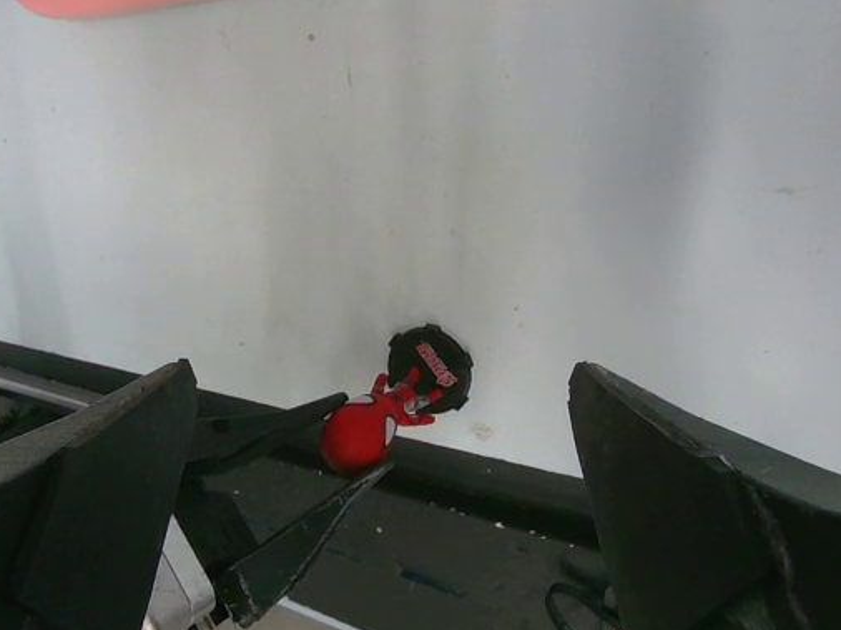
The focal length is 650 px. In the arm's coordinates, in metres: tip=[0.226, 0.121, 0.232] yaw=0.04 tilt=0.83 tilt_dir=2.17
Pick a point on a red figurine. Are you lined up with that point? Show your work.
Red figurine: pixel (358, 433)
Spot straight below the gripper: (601, 249)
Error right in the image ≈ -0.097 m
Error up in the image ≈ -0.090 m
Image right, in the arm's axes = (cos(yaw), sin(yaw)) = (cos(0.04), sin(0.04)) = (0.999, 0.040)
Image up, in the arm's axes = (-sin(yaw), cos(yaw)) = (-0.040, 0.999)
Move = error right * image right + error up * image up = -0.097 * (0.999, 0.040) + (-0.090) * (-0.040, 0.999) = (-0.093, -0.094) m
New position = tip + move = (0.226, 0.121) + (-0.093, -0.094) = (0.133, 0.027) m
Length of the move = sqrt((-0.093)^2 + (-0.094)^2) = 0.132 m
Lined up (within 0.02 m)? 0.132 >= 0.02, so no
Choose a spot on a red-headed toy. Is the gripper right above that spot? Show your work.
Red-headed toy: pixel (432, 366)
Spot straight below the gripper: (601, 249)
Error right in the image ≈ -0.093 m
Error up in the image ≈ -0.076 m
Image right, in the arm's axes = (cos(yaw), sin(yaw)) = (cos(0.04), sin(0.04)) = (0.999, 0.040)
Image up, in the arm's axes = (-sin(yaw), cos(yaw)) = (-0.040, 0.999)
Move = error right * image right + error up * image up = -0.093 * (0.999, 0.040) + (-0.076) * (-0.040, 0.999) = (-0.090, -0.080) m
New position = tip + move = (0.226, 0.121) + (-0.090, -0.080) = (0.136, 0.041) m
Length of the move = sqrt((-0.090)^2 + (-0.080)^2) = 0.120 m
Lined up (within 0.02 m)? 0.120 >= 0.02, so no
